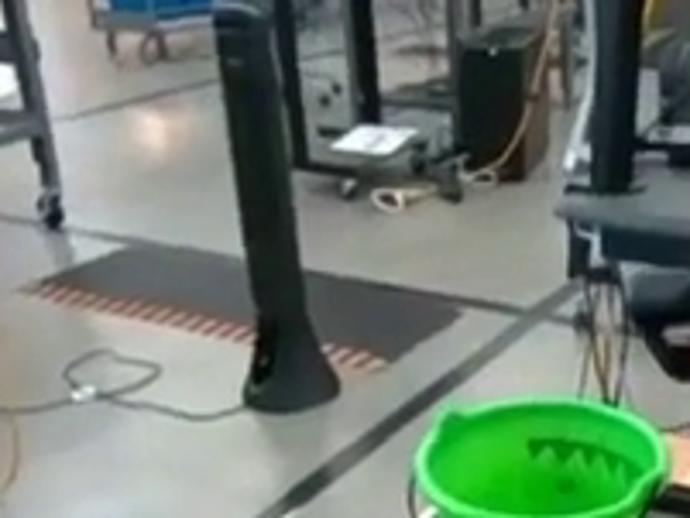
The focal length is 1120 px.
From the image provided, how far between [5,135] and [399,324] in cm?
194.9

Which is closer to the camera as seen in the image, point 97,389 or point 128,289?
point 97,389

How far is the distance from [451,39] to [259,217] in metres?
2.409

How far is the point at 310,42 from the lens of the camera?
5.603m

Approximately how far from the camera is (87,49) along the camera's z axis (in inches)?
263.85

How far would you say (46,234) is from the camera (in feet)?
14.927

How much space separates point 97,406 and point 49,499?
1.524ft

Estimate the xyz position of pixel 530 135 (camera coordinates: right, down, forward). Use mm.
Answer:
(808, -533, 4855)

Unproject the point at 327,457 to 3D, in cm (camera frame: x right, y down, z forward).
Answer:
(-3.8, 48.6, 274.5)

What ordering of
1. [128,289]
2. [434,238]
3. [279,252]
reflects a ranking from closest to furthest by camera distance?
[279,252]
[128,289]
[434,238]

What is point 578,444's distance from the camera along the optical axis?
0.784 meters

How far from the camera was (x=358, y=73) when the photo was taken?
16.805 ft

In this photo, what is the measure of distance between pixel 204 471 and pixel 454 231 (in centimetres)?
186.3

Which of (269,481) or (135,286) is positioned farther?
(135,286)

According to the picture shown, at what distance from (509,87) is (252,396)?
7.151 ft

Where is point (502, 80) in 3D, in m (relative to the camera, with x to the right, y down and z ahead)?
(0.666, -0.736, 4.709)

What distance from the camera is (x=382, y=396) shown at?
3.052 meters

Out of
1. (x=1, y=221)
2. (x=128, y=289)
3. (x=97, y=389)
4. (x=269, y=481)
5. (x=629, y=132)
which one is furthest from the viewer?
(x=1, y=221)

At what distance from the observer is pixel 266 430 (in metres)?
2.919

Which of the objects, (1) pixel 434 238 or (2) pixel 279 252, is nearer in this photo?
(2) pixel 279 252

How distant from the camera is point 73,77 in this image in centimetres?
640.6

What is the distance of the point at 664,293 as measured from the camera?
493 mm

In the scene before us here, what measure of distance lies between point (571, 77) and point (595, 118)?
384.1cm
